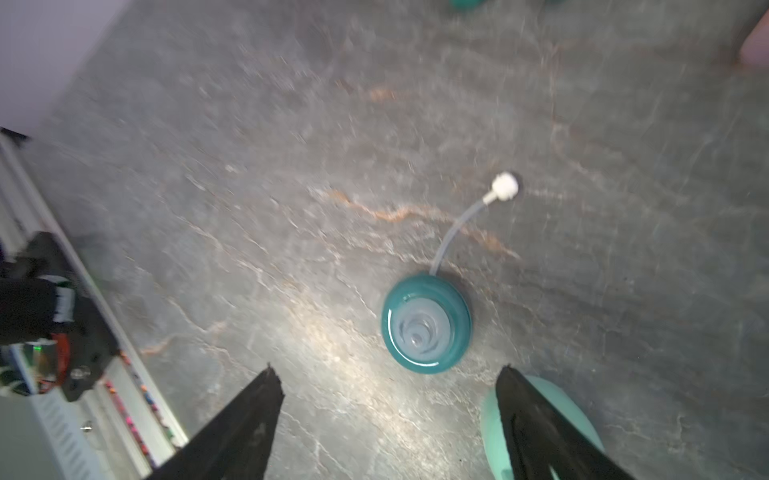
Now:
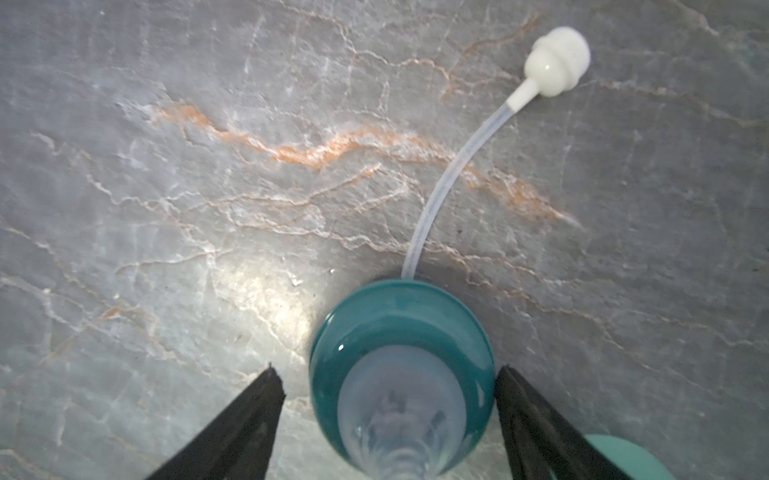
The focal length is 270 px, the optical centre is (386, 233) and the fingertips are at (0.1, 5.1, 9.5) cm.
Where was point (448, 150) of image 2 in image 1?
[454, 218]
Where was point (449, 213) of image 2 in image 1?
[453, 247]
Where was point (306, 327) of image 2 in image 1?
[378, 297]
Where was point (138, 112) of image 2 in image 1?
[315, 192]
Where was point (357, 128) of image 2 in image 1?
[412, 205]
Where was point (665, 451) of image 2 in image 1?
[572, 391]
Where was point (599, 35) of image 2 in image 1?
[528, 170]
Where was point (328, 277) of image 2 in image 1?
[392, 274]
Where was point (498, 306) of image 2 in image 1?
[477, 296]
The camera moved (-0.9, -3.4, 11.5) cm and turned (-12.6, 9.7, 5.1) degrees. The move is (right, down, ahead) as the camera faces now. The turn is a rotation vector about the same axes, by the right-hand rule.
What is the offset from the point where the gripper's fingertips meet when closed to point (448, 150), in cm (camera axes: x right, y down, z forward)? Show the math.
In image 1: (454, 218)
Lens distortion: small
With the camera's turn undone = (454, 218) rotated by (12.6, -9.7, -5.1) degrees = (404, 154)
Disparity in x = 404 - 448 = -44 px
Pixels from centre = 404 - 386 = 18 px
Depth = (focal length · move right - pixels from centre · move ahead) / disparity = (270 · (-0.9) - 18 · 11.5) / (-44) = (-243 - 207) / (-44) = -450 / (-44) = 10.2 cm
Right of the camera ≈ 2.3 cm
Down from the camera ≈ -2.9 cm
Offset = (right, down, depth) - fingertips = (2.3, -2.9, 10.2) - (0.1, 5.1, 9.5) = (2.2, -8.0, 0.7) cm
Would the fingertips close on that exact spot? no
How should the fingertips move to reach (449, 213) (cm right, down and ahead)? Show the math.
In image 1: (453, 247)
Lens distortion: small
With the camera's turn undone = (453, 247) rotated by (12.6, -9.7, -5.1) degrees = (405, 184)
Disparity in x = 405 - 449 = -44 px
Pixels from centre = 405 - 386 = 19 px
Depth = (focal length · move right - pixels from centre · move ahead) / disparity = (270 · (-0.9) - 19 · 11.5) / (-44) = (-243 - 218.5) / (-44) = -461.5 / (-44) = 10.5 cm
Right of the camera = (x - centre x) · depth / focal length = (449 - 386) · 10.5 / 270 = 2.5 cm
Down from the camera = (y - centre y) · depth / focal length = (213 - 233) · 10.5 / 270 = -0.8 cm
Offset = (right, down, depth) - fingertips = (2.5, -0.8, 10.5) - (0.1, 5.1, 9.5) = (2.4, -5.9, 1.0) cm
Would the fingertips close on that exact spot? no
